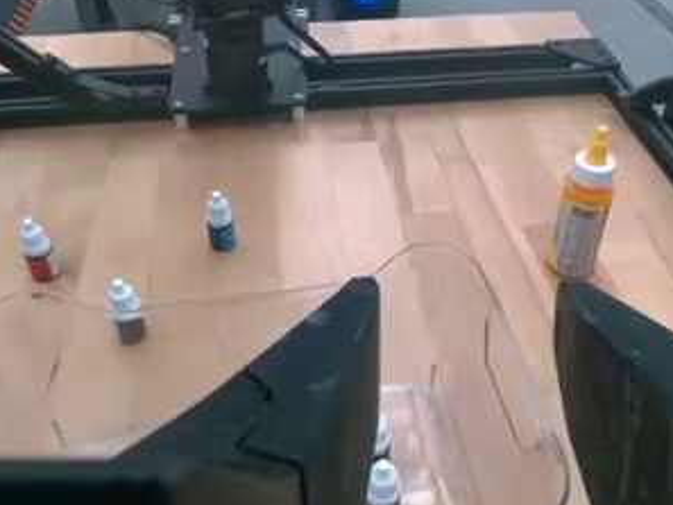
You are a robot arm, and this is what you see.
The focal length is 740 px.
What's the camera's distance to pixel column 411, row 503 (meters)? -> 0.404 m
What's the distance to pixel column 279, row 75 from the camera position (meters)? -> 0.703 m
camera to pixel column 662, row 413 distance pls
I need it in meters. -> 0.069 m
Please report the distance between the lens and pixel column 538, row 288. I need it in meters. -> 0.524 m
